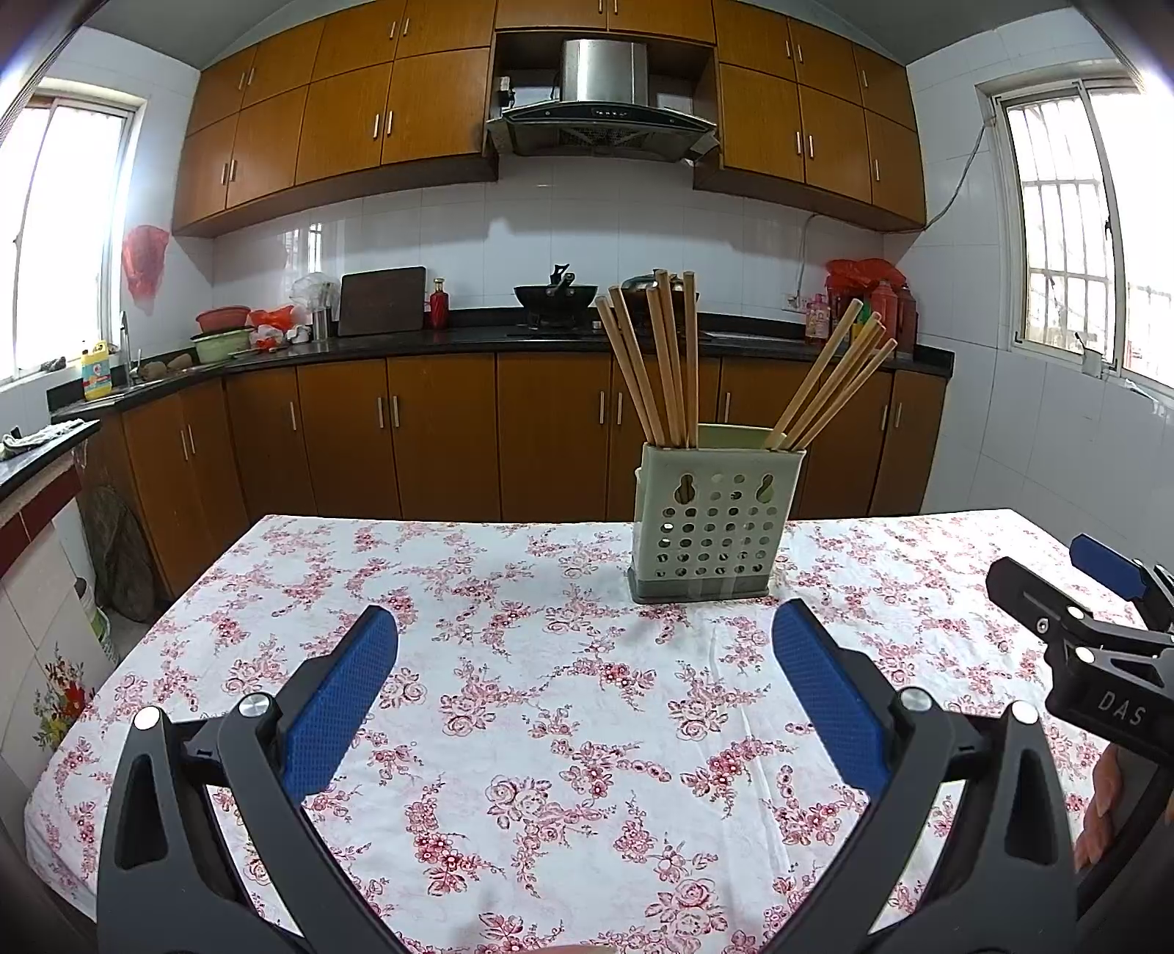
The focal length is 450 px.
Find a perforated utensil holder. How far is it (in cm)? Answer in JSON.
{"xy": [711, 505], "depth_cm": 34.2}
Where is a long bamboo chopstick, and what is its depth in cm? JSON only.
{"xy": [605, 310], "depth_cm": 25.4}
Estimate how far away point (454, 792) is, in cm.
19.7
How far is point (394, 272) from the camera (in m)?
1.72
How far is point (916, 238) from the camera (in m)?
1.53
